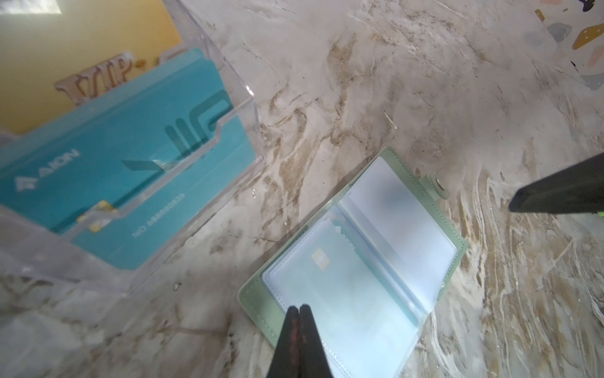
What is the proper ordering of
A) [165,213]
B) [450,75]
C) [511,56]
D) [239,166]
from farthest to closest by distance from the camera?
[511,56] → [450,75] → [239,166] → [165,213]

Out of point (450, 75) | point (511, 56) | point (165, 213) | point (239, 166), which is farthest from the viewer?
point (511, 56)

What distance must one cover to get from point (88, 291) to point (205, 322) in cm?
5.6

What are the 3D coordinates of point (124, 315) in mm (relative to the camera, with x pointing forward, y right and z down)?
(103, -84, 53)

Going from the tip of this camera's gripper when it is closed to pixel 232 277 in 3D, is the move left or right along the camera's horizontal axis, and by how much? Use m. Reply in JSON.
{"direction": "left", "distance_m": 0.036}

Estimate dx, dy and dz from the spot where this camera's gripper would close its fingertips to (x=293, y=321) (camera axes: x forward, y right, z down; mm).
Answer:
(-11, -1, -6)

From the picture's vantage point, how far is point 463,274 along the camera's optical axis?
0.18 metres

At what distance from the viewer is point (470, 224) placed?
0.637ft

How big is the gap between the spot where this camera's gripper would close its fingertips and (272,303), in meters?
0.03

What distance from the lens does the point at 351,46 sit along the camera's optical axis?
20.8 cm

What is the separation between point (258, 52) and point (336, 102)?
7.3 centimetres

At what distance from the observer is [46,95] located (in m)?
0.08

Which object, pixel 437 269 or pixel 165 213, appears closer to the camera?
pixel 165 213

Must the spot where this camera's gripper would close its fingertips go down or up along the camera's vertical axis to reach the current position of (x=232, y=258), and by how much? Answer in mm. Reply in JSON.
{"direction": "up", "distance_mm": 18}

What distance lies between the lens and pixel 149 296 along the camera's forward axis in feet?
0.35

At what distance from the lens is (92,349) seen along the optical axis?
0.10 meters

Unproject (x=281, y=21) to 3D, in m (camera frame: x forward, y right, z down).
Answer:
(0.187, -0.014, -0.146)

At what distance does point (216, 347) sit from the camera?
0.364 ft

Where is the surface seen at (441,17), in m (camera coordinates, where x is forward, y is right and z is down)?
(0.279, 0.189, -0.223)

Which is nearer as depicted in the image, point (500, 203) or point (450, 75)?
point (500, 203)

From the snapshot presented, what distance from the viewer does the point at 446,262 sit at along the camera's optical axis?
16.5cm

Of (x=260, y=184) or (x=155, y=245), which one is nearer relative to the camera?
(x=155, y=245)

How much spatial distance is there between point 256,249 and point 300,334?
0.202ft

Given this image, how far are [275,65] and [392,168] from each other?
12.3 centimetres

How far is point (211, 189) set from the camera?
117 mm

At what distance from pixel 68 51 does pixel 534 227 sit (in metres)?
0.37

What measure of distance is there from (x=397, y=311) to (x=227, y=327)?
106 millimetres
